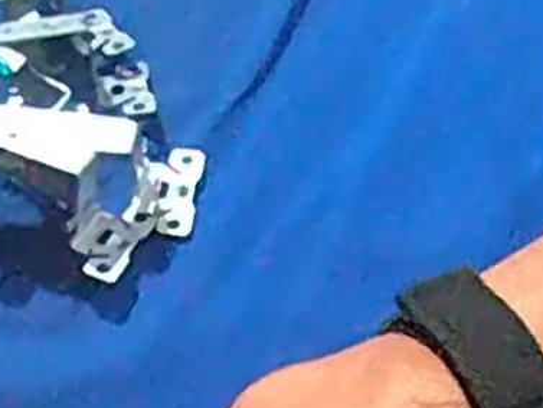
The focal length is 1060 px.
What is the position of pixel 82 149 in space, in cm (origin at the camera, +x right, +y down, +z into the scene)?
(-5.7, -1.7, 32.3)

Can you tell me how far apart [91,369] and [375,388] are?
10.5 cm

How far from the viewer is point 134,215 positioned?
0.343m

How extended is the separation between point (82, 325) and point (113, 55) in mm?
100

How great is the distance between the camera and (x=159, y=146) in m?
0.359

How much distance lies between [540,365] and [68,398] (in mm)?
147

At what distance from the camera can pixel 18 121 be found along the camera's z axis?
1.067ft

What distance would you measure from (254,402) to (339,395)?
0.074 feet

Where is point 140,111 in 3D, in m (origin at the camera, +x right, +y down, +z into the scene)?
(-0.044, -0.031, 0.356)

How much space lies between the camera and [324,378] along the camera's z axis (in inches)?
10.60

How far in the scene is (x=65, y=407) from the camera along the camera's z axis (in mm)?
325

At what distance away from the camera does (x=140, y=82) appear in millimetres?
371

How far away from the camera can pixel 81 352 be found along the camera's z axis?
32.5 cm

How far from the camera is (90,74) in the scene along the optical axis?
14.37 inches

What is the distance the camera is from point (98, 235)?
1.101ft

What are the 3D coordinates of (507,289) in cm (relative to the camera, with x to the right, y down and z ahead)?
(6.2, 2.2, 27.5)
